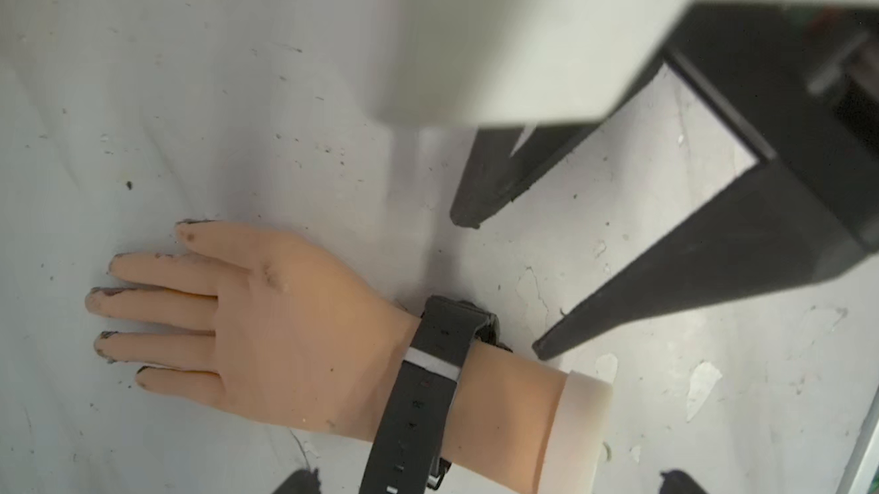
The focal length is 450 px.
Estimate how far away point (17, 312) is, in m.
0.24
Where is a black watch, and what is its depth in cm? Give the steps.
Pixel: (408, 466)
Edges: (376, 432), (440, 456)
Size in the image = √((440 - 376)² + (456 - 432)²) = 68 px
True size ≈ 2.4 cm
Distance from the camera = focal length × true size / size in the image = 450 × 2.4 / 68 = 15.9 cm
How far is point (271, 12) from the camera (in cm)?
20.4
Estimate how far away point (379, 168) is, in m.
0.21
